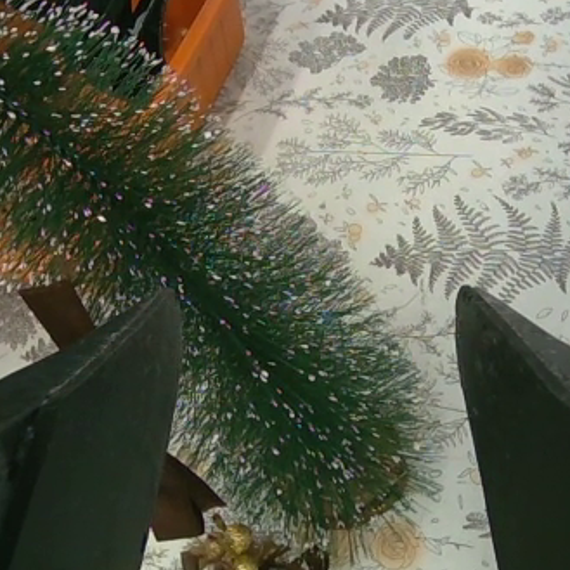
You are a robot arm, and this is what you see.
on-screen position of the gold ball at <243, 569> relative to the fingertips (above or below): below
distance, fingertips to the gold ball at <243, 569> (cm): 23.7
